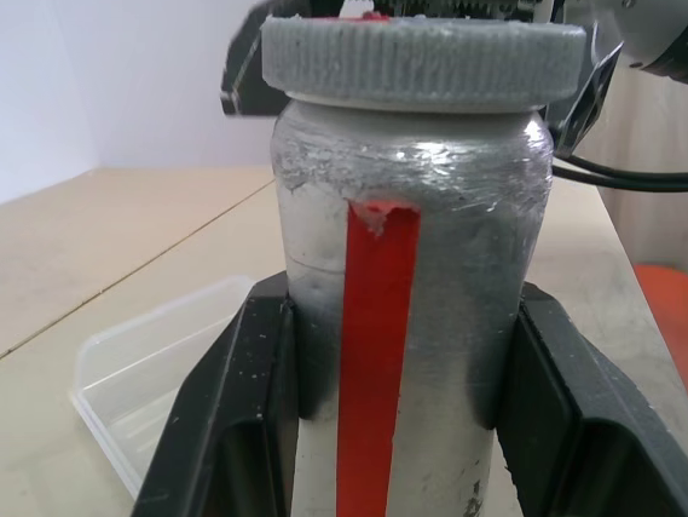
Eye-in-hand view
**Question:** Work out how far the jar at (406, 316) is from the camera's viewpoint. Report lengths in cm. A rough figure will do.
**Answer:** 7 cm

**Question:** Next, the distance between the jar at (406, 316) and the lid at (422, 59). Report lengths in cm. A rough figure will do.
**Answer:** 3 cm

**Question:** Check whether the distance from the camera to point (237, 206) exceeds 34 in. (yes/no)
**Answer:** no

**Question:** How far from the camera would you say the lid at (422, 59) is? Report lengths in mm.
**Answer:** 58 mm

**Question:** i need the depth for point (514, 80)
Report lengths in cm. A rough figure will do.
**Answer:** 6 cm

